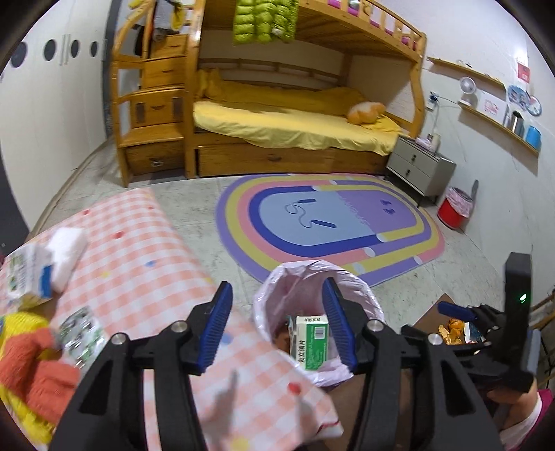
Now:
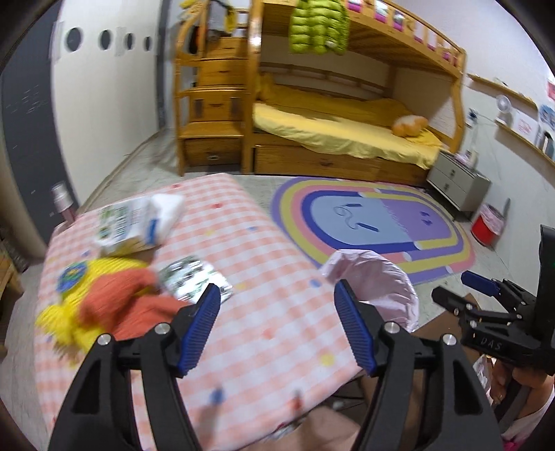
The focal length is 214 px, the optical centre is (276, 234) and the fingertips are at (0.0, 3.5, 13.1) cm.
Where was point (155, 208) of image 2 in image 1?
[47, 252]
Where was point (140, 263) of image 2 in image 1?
[40, 320]
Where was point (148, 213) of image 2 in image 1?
[38, 261]
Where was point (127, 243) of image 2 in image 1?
[25, 298]
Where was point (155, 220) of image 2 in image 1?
[49, 266]
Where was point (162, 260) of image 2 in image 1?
[62, 312]
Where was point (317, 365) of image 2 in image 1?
out of view
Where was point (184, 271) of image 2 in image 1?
[76, 330]
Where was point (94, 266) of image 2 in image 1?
[8, 324]
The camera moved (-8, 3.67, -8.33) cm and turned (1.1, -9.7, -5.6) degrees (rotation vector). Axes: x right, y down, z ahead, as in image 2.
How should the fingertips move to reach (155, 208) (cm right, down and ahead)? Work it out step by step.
In image 1: (47, 252)
Lens distortion: too large to triangulate
Depth ≈ 26.9 cm
Right of the camera ≈ -17.4 cm
Down from the camera ≈ -3.7 cm
From the fingertips = (right, down, depth) - fingertips = (-17.4, -3.7, 26.9) - (0.0, 3.5, 13.1) = (-17.4, -7.2, 13.8) cm
If I closed now, would that point be between the fingertips? no
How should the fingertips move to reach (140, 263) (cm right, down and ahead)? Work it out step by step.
In image 1: (40, 320)
Lens distortion: too large to triangulate
Depth ≈ 23.4 cm
Right of the camera ≈ -17.6 cm
Down from the camera ≈ 3.7 cm
From the fingertips = (right, down, depth) - fingertips = (-17.6, 3.7, 23.4) - (0.0, 3.5, 13.1) = (-17.6, 0.2, 10.3) cm
If I closed now, would that point be between the fingertips? no
